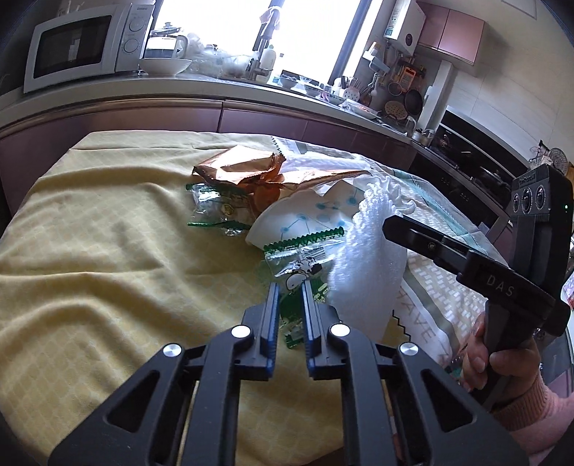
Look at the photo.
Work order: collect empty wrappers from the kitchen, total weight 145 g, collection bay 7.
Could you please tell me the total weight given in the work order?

The total weight given in the work order is 145 g.

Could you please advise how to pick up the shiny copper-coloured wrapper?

Please pinch one of its raised folds gently and lift it slowly, as it is thin and crumpled.

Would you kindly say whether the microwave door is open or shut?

Shut

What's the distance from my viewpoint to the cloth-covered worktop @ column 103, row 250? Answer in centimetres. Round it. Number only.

13

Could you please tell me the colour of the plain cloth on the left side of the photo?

Yellowish beige

